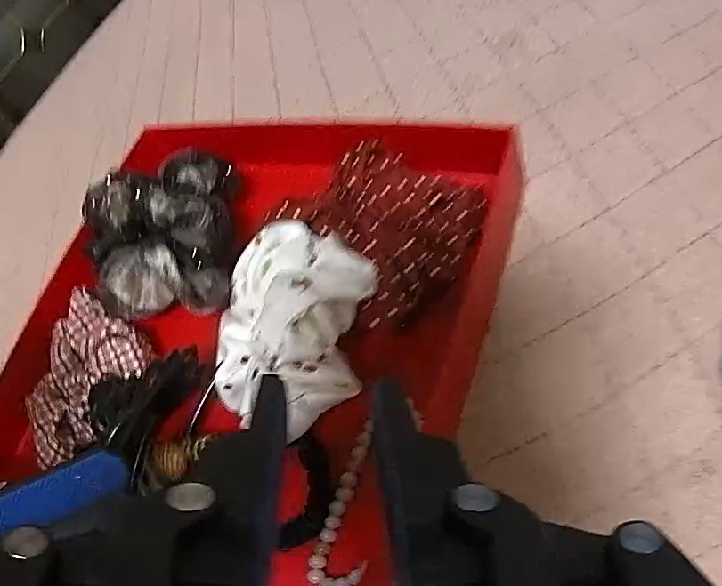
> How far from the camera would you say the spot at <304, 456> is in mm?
206 mm
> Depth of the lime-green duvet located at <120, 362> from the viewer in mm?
I can't find the lime-green duvet in this picture.
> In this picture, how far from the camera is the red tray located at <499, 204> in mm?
205 mm
